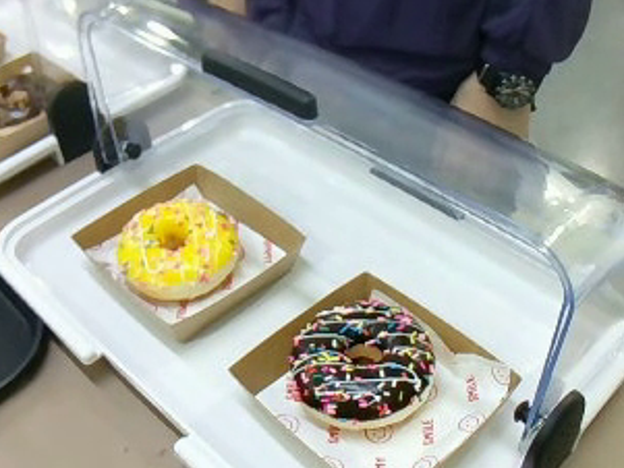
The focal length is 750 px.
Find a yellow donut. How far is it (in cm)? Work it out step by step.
Location: (181, 251)
Opposite edges: (119, 250), (241, 250)
Apparent size = 241 - 119 = 122 px
Physical size ≈ 9.5 cm
Depth = focal length · physical size / apparent size = 750 · 9.5 / 122 = 58.4 cm
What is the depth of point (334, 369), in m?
0.47
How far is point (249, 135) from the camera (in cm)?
71.6
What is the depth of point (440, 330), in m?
0.50
